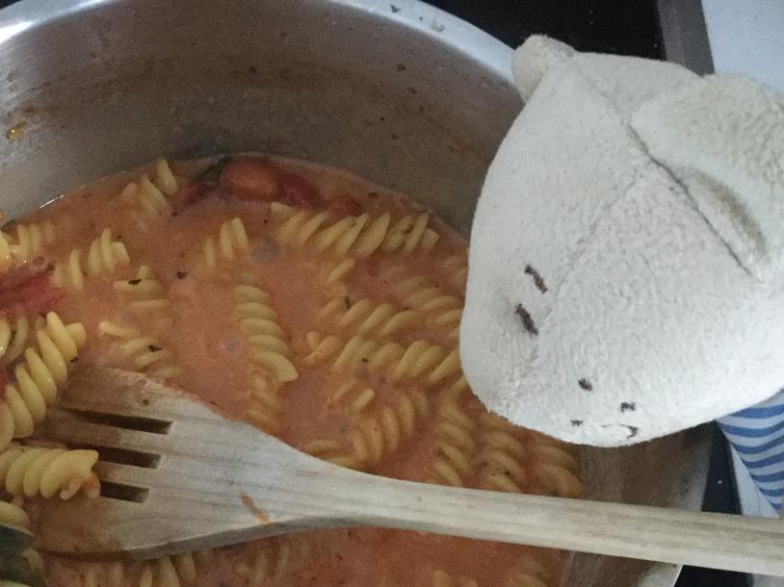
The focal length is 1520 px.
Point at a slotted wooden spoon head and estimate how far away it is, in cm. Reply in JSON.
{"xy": [168, 472], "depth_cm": 34.7}
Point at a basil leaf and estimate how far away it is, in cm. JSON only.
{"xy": [10, 554], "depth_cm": 35.1}
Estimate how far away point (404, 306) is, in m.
0.389
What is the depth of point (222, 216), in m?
0.404
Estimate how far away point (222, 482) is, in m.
0.337
